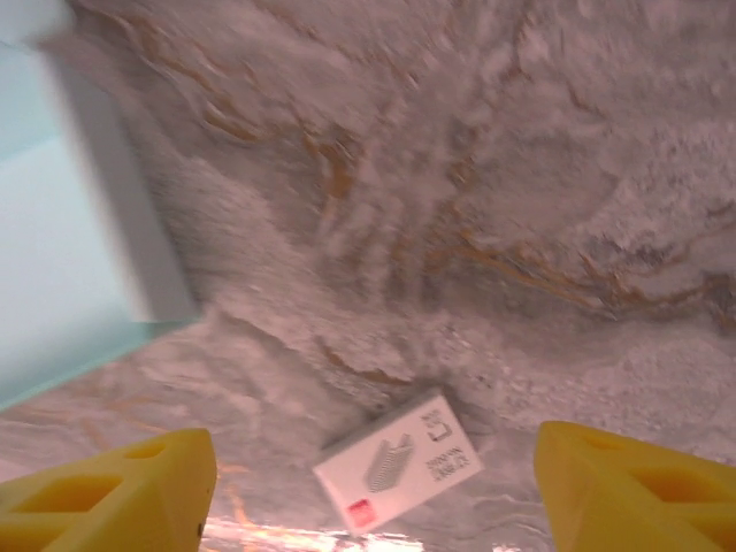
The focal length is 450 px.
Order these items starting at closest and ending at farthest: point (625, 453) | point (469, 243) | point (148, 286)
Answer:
point (625, 453)
point (148, 286)
point (469, 243)

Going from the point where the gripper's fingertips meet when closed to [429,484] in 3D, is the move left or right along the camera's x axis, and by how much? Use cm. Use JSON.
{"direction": "right", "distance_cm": 2.0}

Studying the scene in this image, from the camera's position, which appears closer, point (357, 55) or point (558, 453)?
point (558, 453)

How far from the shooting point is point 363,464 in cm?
16.2

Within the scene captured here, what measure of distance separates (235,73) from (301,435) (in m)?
0.151

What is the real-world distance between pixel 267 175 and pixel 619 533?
0.533 ft

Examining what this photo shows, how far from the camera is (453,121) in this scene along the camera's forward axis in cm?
17.9

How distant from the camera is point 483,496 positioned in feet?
0.566

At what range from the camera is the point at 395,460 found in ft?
0.528

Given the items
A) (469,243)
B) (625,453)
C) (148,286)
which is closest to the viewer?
(625,453)

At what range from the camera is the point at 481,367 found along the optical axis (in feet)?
0.573

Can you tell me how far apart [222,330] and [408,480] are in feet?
0.303

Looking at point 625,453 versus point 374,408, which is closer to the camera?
point 625,453

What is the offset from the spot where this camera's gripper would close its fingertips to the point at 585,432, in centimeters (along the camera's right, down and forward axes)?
(4.0, -0.6, -1.0)

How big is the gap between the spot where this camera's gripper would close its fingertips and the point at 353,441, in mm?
78

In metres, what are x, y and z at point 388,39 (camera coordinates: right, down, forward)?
(0.008, -0.097, 0.182)

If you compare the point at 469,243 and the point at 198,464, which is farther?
the point at 469,243

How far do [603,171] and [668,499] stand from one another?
135mm

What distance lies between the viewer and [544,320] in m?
0.174

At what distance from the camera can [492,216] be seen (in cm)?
17.7

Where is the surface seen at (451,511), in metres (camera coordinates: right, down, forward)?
(0.032, 0.091, 0.173)

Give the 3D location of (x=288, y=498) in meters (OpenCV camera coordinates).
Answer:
(-0.032, 0.088, 0.178)

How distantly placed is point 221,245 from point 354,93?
3.25 inches

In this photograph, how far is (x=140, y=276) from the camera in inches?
5.91

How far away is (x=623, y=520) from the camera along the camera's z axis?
0.064 meters

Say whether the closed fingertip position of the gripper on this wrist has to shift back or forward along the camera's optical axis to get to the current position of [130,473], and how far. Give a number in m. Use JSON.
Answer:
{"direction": "back", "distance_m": 0.022}

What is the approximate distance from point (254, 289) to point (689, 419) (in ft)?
0.575
